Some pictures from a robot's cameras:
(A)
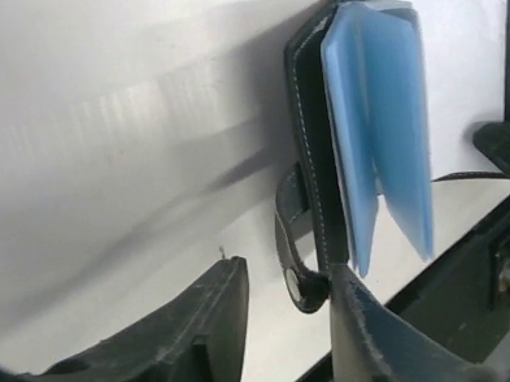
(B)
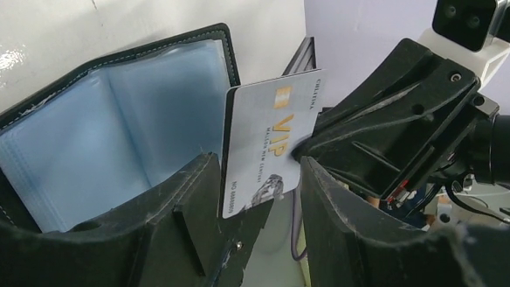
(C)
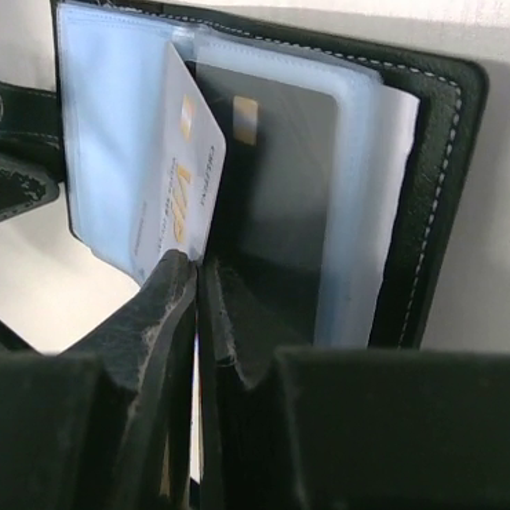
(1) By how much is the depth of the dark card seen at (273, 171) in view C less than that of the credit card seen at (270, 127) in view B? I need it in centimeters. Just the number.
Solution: 4.4
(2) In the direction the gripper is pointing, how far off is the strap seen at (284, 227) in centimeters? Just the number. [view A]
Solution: 3.5
